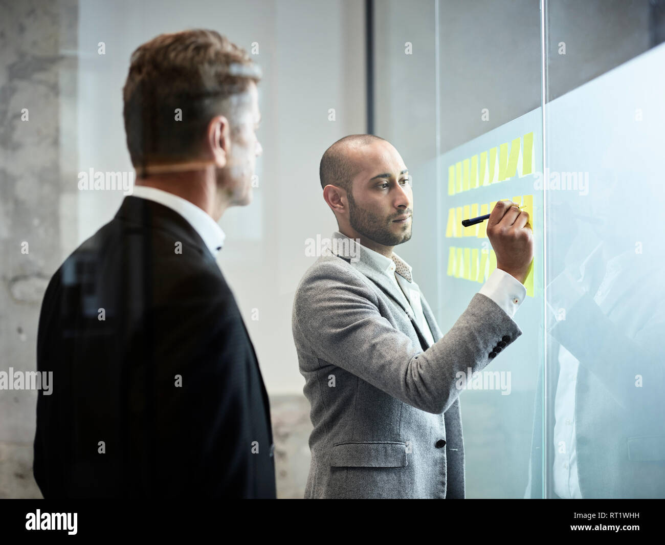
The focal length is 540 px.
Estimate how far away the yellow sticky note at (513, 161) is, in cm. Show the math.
Endpoints: (515, 139), (507, 178)
Real size ≈ 11.5 cm
Size in the image = √((515 − 507)² + (178 − 139)²) = 40 px
Depth = focal length × real size ÷ size in the image = 540 × 11.5 ÷ 40 = 155.2 cm
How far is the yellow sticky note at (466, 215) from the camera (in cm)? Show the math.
Endpoints: (468, 203), (466, 237)
Real size ≈ 9.6 cm
Size in the image = √((468 − 466)² + (237 − 203)²) = 34 px
Depth = focal length × real size ÷ size in the image = 540 × 9.6 ÷ 34 = 152.5 cm
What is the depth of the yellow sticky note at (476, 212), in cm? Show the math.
Endpoints: (477, 203), (471, 237)
Real size ≈ 9.8 cm
Size in the image = √((477 − 471)² + (237 − 203)²) = 35 px
Depth = focal length × real size ÷ size in the image = 540 × 9.8 ÷ 35 = 151.2 cm
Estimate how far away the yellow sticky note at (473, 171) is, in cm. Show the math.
Endpoints: (473, 155), (473, 188)
Real size ≈ 9.4 cm
Size in the image = 188 − 155 = 33 px
Depth = focal length × real size ÷ size in the image = 540 × 9.4 ÷ 33 = 153.8 cm
